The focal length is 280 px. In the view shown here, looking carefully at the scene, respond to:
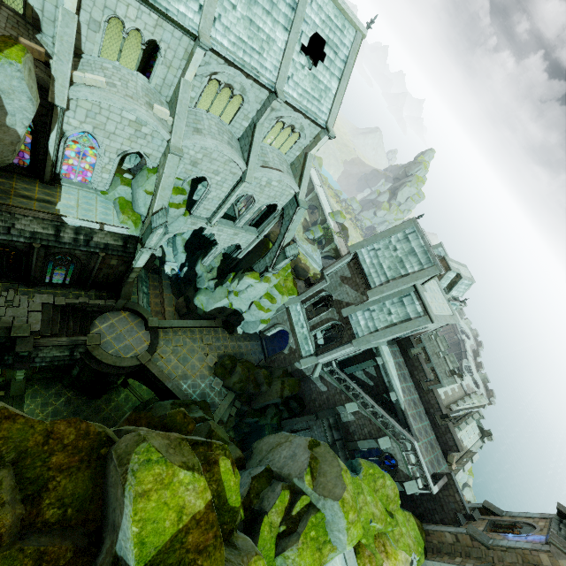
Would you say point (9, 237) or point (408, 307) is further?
point (408, 307)

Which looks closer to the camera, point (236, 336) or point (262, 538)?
point (262, 538)

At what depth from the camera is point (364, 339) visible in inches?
1005

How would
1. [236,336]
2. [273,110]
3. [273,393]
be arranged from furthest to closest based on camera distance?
[236,336], [273,393], [273,110]

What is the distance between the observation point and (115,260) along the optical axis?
21.9 meters

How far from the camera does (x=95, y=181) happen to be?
64.8ft

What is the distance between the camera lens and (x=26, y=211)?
56.6ft

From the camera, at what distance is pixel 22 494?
7703 millimetres

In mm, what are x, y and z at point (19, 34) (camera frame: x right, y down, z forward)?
(-12746, -12020, 13664)

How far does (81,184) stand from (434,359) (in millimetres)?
48576

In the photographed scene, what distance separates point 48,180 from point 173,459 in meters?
19.4

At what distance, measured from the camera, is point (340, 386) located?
2775cm

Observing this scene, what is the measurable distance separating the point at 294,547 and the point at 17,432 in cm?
1182

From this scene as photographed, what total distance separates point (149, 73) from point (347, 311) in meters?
41.0

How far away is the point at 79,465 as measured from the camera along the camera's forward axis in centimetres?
855

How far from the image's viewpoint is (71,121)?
15961 mm

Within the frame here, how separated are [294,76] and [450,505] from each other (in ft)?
116

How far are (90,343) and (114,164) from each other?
14.0 m

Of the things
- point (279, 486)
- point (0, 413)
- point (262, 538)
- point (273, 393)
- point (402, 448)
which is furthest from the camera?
point (273, 393)

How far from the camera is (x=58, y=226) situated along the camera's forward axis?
60.5 feet

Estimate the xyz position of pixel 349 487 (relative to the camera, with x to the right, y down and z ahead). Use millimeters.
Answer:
(3511, 10767, 14883)

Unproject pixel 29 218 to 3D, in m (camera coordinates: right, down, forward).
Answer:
(-15.61, -3.95, 17.44)

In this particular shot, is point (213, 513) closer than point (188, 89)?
Yes
